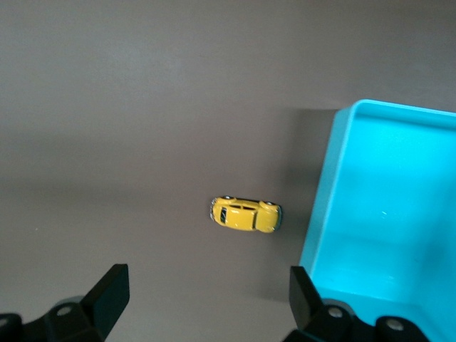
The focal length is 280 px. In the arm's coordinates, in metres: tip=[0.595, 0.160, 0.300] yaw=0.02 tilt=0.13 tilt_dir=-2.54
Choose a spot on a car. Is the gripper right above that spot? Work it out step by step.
Car: at (245, 214)
Spot straight below the gripper: (240, 175)
Offset right in the picture ≈ 0.010 m
Offset up in the picture ≈ -0.054 m
Picture right, in the arm's axes = (cos(yaw), sin(yaw)) = (cos(0.02), sin(0.02)) = (1.000, 0.020)
Picture up, in the arm's axes = (-sin(yaw), cos(yaw)) = (-0.020, 1.000)
Move = offset right × picture right + offset up × picture up = 0.010 × (1.000, 0.020) + (-0.054) × (-0.020, 1.000) = (0.011, -0.054) m
Target = tip + move = (0.595, 0.160) + (0.011, -0.054) = (0.606, 0.106) m
Distance to move = √(0.011² + (-0.054)²) = 0.055 m
Lined up (within 0.02 m)? 0.055 ≥ 0.02, so no
